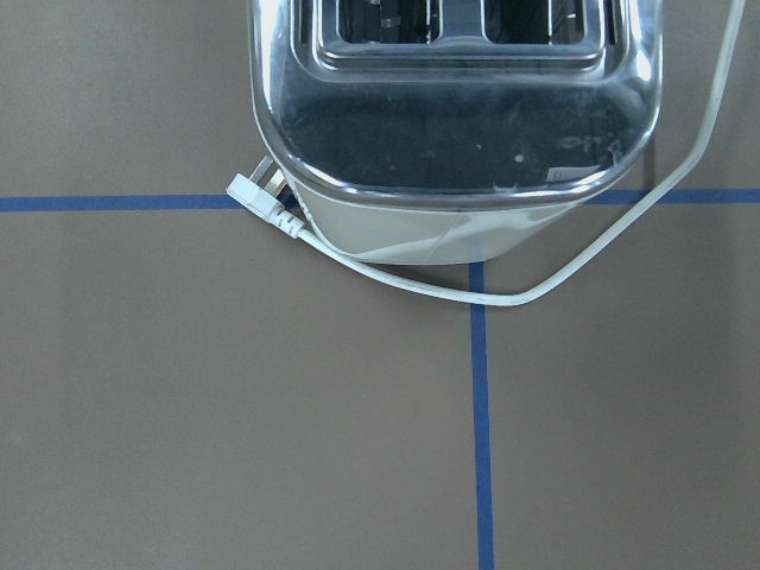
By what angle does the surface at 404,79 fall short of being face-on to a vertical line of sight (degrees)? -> 4
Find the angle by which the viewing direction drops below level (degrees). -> 84
